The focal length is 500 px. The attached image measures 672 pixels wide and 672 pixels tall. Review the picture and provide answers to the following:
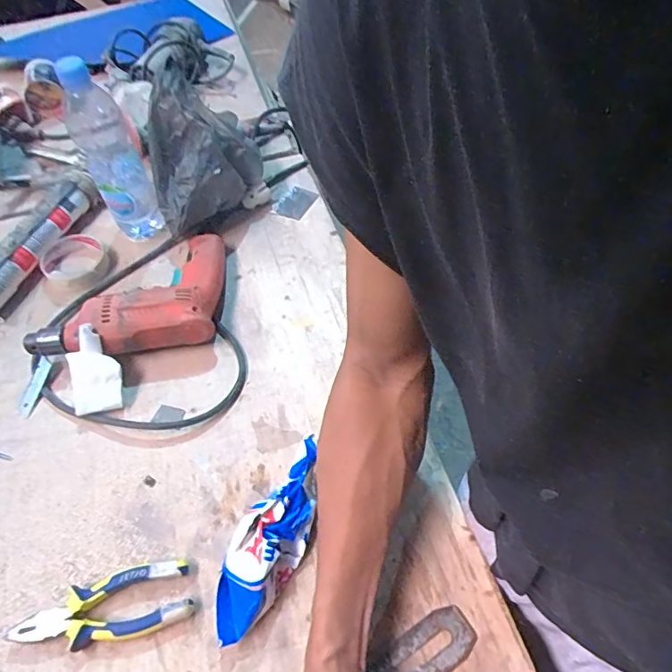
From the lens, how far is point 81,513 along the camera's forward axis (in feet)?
1.675

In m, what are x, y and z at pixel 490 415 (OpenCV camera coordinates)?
(0.108, 0.056, 0.351)

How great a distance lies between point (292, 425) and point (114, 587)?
0.735 feet

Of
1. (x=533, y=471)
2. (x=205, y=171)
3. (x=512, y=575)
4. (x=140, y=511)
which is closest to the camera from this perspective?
(x=533, y=471)

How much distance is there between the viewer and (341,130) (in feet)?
0.911

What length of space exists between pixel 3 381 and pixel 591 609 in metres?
0.638

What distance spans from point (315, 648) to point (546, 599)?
0.194 m

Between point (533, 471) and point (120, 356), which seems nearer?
point (533, 471)

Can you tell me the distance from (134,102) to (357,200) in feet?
2.013

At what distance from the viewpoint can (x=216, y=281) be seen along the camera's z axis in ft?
2.078

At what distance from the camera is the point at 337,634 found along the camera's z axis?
379 mm

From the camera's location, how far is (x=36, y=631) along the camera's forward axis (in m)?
0.440

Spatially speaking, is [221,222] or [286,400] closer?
[286,400]

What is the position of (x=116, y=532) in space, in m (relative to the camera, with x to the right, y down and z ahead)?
(-0.217, 0.194, 0.498)

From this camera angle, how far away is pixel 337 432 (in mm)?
430

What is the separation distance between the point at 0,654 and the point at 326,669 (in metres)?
0.299

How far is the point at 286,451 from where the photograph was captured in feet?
1.772

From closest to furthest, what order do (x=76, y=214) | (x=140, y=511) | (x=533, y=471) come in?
(x=533, y=471) → (x=140, y=511) → (x=76, y=214)

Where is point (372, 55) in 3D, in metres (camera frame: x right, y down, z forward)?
(0.018, -0.136, 0.243)

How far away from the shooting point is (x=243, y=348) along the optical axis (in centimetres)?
60.4

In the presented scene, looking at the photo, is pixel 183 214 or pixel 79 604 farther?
pixel 183 214

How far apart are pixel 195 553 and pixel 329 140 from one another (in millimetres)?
400

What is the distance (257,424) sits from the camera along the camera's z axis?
1.835ft
